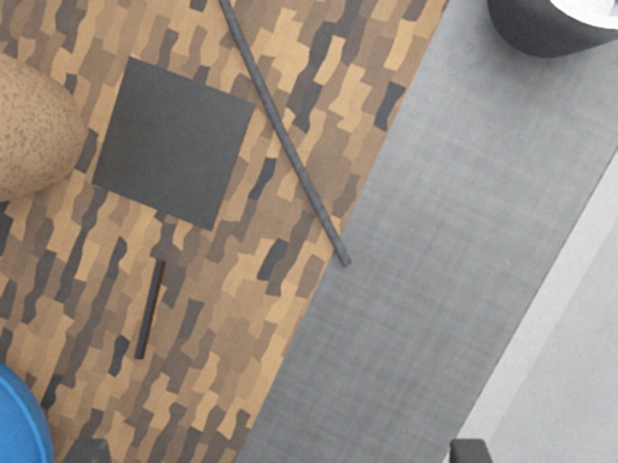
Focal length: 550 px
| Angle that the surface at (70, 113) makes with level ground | 81 deg |
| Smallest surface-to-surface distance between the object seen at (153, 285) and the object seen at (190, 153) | 1.1 inches |
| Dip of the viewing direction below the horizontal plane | 79 deg |
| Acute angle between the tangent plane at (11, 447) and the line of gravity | 90 deg |
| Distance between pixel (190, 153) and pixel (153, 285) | 3.4 inches |
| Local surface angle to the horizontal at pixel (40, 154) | 86 deg |
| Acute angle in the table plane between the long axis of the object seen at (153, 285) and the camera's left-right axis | 75 deg |
